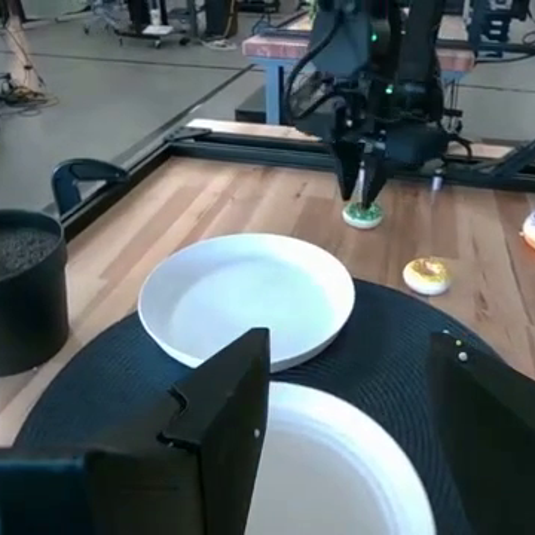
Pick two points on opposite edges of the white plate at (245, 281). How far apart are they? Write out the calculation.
Real size ≈ 19.1 cm
Opposite edges: (140, 295), (351, 306)
Size in pixels = √((351 - 140)² + (306 - 295)²) = 211 px
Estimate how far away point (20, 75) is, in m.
3.785
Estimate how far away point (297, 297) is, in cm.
46.6
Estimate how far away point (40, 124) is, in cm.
330.0
